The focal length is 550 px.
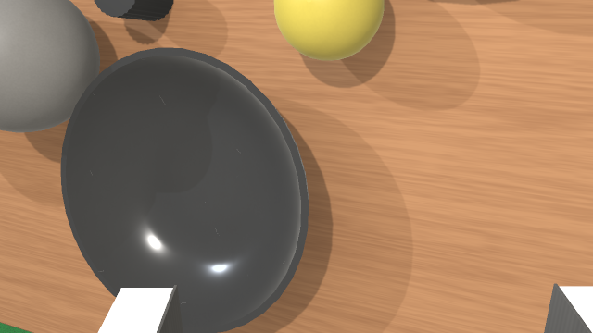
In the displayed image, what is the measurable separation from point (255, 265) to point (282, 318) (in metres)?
0.03

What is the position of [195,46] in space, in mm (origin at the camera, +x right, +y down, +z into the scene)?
(-45, -54, 245)

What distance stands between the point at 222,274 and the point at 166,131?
0.232ft

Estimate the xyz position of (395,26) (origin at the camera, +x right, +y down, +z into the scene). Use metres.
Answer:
(0.038, -0.054, 0.210)

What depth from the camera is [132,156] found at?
25.9cm

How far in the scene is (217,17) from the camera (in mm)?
238

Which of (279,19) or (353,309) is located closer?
(279,19)

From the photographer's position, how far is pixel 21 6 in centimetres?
21.5

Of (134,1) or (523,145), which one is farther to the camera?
(134,1)

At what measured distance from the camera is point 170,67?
22.8 centimetres

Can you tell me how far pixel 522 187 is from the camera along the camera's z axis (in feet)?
0.66

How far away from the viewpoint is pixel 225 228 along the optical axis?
251 mm

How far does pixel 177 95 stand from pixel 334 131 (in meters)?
0.07

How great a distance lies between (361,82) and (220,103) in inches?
2.45

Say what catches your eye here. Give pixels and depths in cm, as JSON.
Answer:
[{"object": "ball", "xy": [328, 26], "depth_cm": 18.2}, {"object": "bowl", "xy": [185, 186], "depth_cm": 25.5}]

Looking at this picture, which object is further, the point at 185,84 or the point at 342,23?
the point at 185,84

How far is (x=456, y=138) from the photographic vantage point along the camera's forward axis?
0.21m

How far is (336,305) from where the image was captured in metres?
0.24
